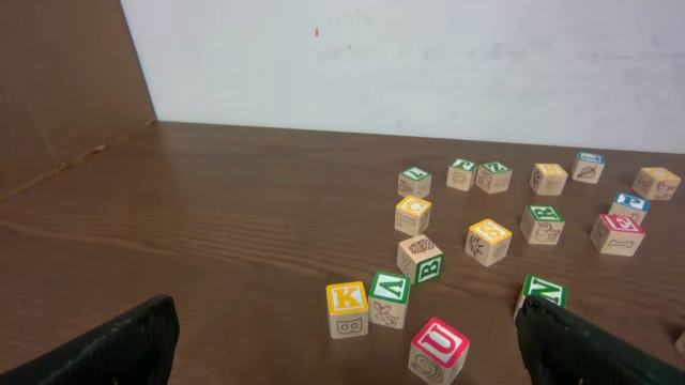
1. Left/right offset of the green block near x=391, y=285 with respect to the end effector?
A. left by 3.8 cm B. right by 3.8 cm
B. right by 3.8 cm
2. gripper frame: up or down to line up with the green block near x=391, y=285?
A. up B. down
B. down
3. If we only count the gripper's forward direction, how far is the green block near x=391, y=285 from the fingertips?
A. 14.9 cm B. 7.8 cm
A. 14.9 cm
